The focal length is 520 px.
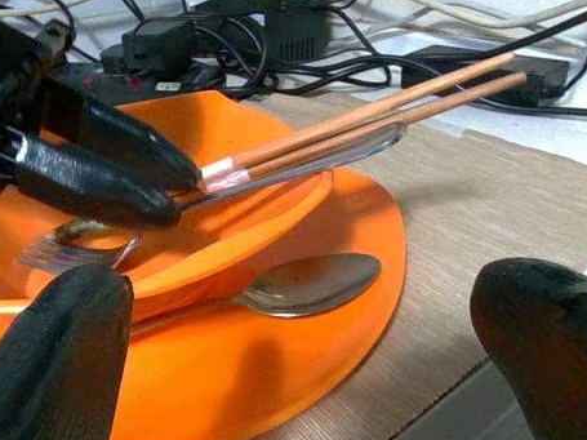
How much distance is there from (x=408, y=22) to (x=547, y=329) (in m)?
0.531

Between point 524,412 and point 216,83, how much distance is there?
1.490 ft

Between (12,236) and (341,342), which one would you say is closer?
(341,342)

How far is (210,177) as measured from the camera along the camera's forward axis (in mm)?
225

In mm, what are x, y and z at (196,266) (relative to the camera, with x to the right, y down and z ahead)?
(-30, 14, 156)

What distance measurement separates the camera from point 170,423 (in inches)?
6.40

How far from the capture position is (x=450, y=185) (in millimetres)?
327

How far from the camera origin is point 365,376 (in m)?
0.192

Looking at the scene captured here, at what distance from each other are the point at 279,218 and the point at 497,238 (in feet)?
0.486

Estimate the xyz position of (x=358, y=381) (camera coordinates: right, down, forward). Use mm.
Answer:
(23, 59, 190)

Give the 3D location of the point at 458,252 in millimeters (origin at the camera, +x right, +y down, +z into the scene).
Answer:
(82, 16, 263)

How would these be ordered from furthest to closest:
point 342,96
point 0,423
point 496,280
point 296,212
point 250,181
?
point 342,96 → point 250,181 → point 296,212 → point 496,280 → point 0,423

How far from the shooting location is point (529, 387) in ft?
0.279

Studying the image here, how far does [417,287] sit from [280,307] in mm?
67

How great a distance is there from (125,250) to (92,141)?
0.056m

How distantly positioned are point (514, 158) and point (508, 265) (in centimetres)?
29.2

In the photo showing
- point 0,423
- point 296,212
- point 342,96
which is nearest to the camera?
point 0,423

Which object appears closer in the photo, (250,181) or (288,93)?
(250,181)

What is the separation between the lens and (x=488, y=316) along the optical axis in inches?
3.76

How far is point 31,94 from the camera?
19.8 centimetres

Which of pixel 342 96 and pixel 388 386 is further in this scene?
pixel 342 96

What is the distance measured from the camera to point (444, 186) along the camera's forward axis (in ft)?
1.067

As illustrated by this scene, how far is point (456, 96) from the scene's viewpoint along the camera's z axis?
0.208 meters
